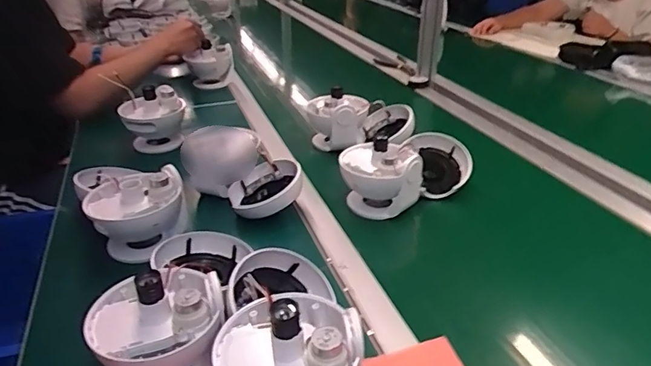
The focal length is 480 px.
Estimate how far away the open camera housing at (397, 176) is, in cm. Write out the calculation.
Edge pixels: (346, 201), (471, 155)
True size ≈ 20.9 cm
Apparent size = √((471 - 346)² + (201 - 155)²) = 133 px
Depth = focal length · true size / apparent size = 480 · 20.9 / 133 = 75.4 cm
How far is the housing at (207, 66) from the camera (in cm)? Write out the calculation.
Edge pixels: (182, 57), (233, 57)
True size ≈ 13.2 cm
Apparent size = 233 - 182 = 51 px
Depth = focal length · true size / apparent size = 480 · 13.2 / 51 = 124.2 cm
